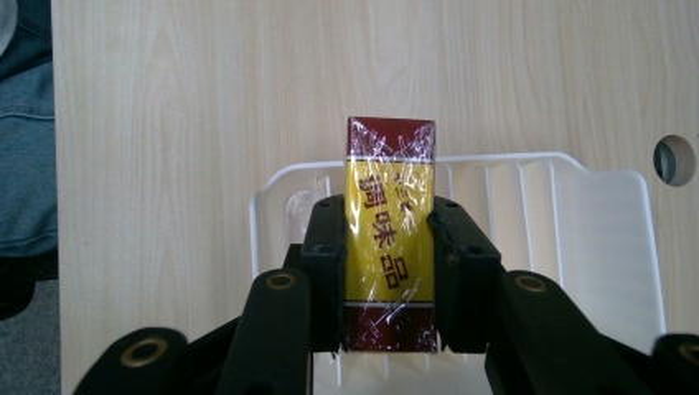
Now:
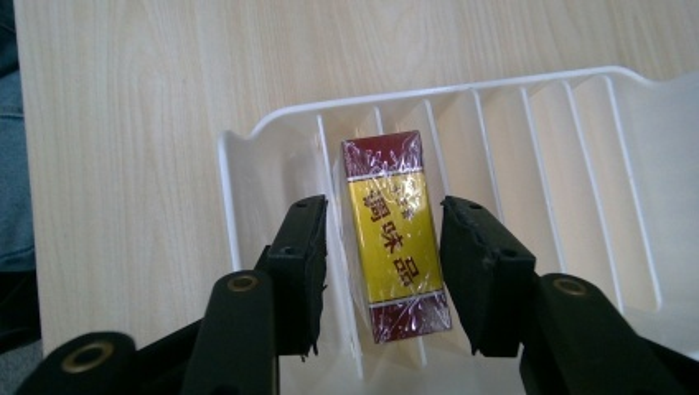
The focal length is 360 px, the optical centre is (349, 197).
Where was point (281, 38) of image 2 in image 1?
[290, 86]
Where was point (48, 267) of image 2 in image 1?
[69, 268]
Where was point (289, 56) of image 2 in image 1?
[295, 103]
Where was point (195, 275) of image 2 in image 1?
[197, 286]
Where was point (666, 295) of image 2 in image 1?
hidden
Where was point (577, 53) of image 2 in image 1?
[536, 126]
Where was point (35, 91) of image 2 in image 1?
[66, 111]
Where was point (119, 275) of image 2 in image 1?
[131, 281]
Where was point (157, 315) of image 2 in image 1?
[162, 317]
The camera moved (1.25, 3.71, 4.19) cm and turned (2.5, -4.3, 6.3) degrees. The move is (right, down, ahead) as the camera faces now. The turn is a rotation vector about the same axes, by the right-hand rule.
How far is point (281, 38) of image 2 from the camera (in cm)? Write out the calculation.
Match in image 1: (290, 86)
Lens distortion: small
With the camera's turn undone = (290, 86) rotated by (-2.5, 4.3, -6.3) degrees = (307, 110)
Parallax in y = 110 - 38 = 72 px
Pixels from centre = 110 - 197 = -87 px
Depth = (focal length · move down - pixels from centre · move ahead) / parallax = (360 · 3.71 - (-87) · 4.19) / 72 = (1335.6 - (-364.53)) / 72 = 1700.13 / 72 = 23.6 cm
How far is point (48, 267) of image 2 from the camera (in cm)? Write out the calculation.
Match in image 1: (69, 268)
Lens distortion: small
With the camera's turn undone = (69, 268) rotated by (-2.5, 4.3, -6.3) degrees = (117, 308)
Parallax in x = 117 - 48 = 69 px
Pixels from centre = 117 - 349 = -232 px
Depth = (focal length · move right - pixels from centre · move ahead) / parallax = (360 · 1.25 - (-232) · 4.19) / 69 = (450 - (-972.08)) / 69 = 1422.08 / 69 = 20.6 cm
